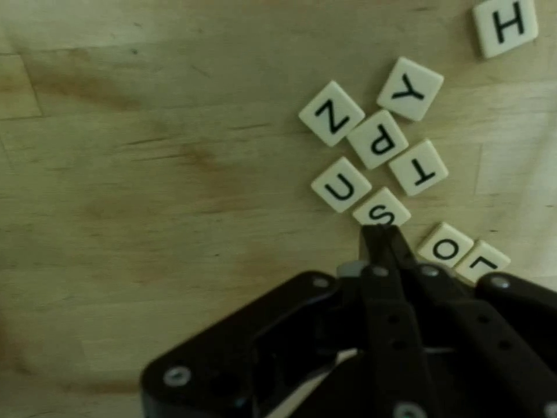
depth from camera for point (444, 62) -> Roughly 154 millimeters
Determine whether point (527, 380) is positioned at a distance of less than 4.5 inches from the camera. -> Yes
